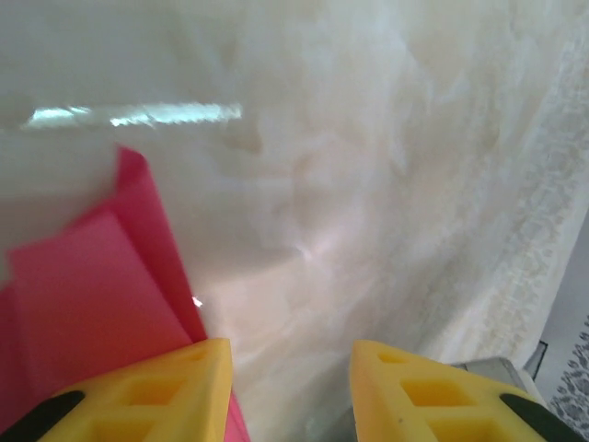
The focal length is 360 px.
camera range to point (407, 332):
7 inches
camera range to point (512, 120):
8 inches
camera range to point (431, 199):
6 inches
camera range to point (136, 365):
3 inches
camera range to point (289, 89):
3 inches
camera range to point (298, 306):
5 inches
